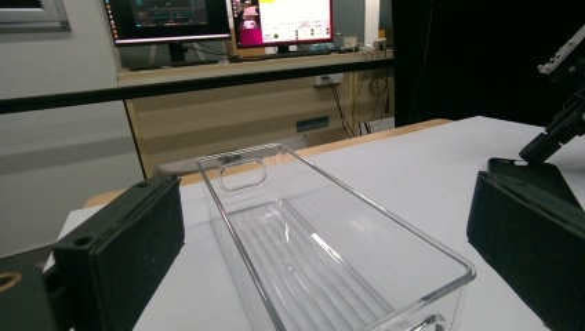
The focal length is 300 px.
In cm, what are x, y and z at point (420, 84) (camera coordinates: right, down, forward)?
(61.1, -38.9, 144.0)

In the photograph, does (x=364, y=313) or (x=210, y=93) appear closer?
(x=364, y=313)

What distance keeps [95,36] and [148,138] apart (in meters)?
0.443

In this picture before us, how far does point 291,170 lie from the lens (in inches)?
12.91

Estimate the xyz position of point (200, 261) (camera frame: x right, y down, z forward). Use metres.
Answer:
(-0.086, 0.089, 0.278)

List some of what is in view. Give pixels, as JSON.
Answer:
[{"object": "clear plastic tray", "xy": [331, 254]}]

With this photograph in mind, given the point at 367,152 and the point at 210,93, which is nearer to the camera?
the point at 367,152

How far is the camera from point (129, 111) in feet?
4.193

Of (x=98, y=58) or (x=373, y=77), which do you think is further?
(x=373, y=77)

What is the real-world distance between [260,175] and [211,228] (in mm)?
81

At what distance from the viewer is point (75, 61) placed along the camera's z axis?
3.692 ft

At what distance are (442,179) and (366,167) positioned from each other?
106 mm

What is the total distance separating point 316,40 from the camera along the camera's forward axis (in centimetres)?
184.5

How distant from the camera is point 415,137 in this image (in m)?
0.577

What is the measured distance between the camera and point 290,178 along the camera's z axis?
33.8 centimetres

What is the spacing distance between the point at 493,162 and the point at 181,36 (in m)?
1.653

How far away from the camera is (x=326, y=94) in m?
1.664

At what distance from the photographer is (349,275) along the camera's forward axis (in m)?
0.245
